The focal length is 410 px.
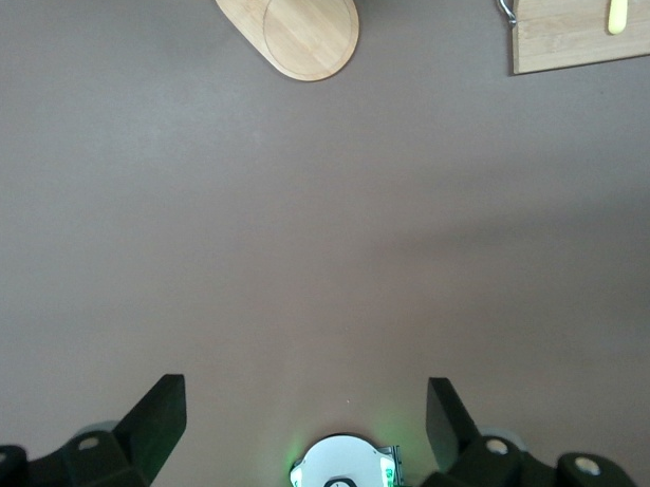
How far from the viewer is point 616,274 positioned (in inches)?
25.48

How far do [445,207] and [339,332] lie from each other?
262 millimetres

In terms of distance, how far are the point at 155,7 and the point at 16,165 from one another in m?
0.308

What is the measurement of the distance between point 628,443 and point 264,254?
29.09 inches

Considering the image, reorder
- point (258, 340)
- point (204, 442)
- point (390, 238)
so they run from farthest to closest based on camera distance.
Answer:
point (204, 442)
point (258, 340)
point (390, 238)

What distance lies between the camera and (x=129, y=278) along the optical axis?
651mm

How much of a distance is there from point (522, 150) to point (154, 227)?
1.856 feet

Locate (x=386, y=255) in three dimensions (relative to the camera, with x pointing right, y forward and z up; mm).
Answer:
(96, 641, -18)

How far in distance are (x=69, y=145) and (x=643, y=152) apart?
849 mm

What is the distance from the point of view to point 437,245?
2.088 ft

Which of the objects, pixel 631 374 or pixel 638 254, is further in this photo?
pixel 631 374

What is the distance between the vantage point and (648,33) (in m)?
0.545

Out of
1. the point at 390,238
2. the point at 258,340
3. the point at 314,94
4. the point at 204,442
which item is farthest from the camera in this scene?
the point at 204,442

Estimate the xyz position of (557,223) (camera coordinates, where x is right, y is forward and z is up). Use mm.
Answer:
(362, 627, 31)

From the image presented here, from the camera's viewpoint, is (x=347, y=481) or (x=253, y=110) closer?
(x=253, y=110)

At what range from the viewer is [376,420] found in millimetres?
716

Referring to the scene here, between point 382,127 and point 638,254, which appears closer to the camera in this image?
point 382,127

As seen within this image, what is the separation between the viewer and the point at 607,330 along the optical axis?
26.44 inches

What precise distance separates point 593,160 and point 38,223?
2.775 feet

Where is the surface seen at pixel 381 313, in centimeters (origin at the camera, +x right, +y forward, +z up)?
(9.1, 66.5, -11.4)

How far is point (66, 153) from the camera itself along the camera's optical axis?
60.2cm

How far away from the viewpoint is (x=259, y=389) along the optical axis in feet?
2.300

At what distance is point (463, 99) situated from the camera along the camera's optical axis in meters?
0.583
